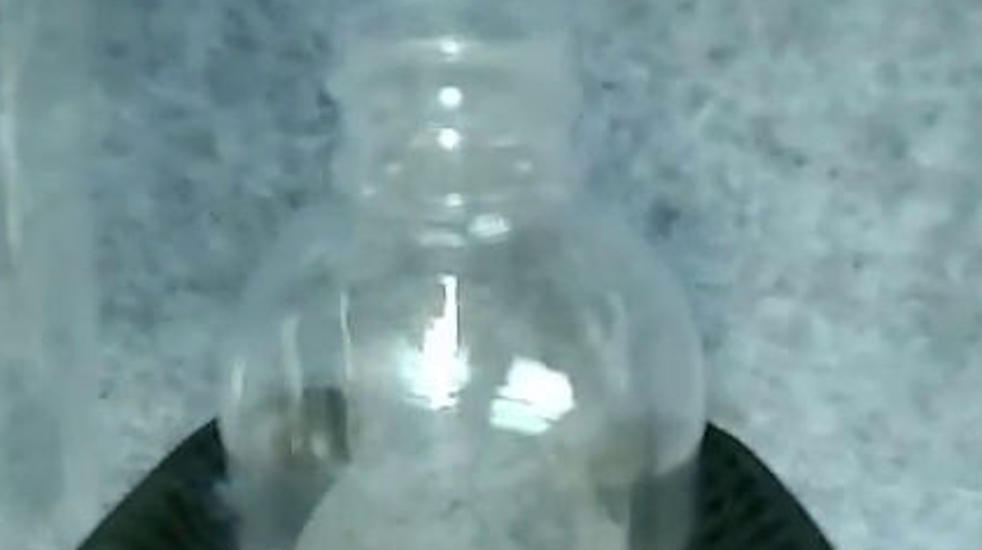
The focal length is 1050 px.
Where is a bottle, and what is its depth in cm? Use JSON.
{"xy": [460, 415], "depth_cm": 11.1}
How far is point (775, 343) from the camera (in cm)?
11.5
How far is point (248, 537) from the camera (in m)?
0.101
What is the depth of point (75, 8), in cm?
10.5
